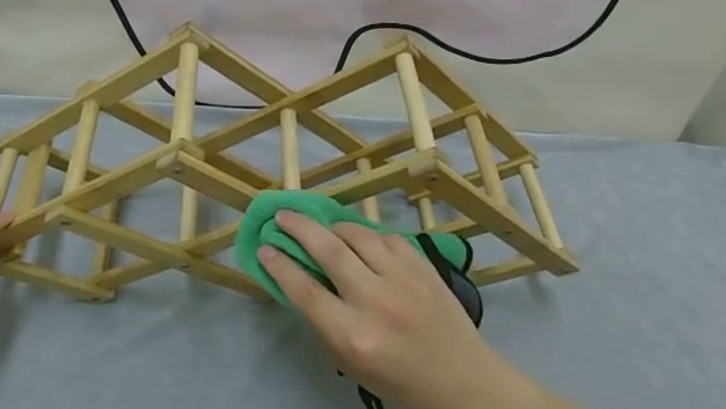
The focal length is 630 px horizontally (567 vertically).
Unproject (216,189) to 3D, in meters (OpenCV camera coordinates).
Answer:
(-0.089, -0.010, 0.377)

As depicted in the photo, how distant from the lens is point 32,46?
59.2 centimetres

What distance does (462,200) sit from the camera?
1.359 ft

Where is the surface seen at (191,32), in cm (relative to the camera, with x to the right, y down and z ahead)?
(-11.5, -12.8, 40.5)

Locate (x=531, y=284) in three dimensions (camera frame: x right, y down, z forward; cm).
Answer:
(15.5, 8.1, 62.9)

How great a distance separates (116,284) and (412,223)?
0.924 feet

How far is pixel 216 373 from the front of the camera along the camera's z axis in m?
0.516

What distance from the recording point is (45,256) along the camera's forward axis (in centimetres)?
53.7

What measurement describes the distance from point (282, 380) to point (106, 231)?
0.661 feet

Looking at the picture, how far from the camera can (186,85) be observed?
38.5 centimetres

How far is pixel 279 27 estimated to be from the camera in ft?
2.042

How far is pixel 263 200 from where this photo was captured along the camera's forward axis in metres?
0.385

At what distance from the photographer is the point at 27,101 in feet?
2.080

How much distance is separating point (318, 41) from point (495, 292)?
323 mm

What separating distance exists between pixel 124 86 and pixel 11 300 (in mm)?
230

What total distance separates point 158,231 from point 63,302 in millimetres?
103

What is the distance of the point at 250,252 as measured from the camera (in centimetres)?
38.8
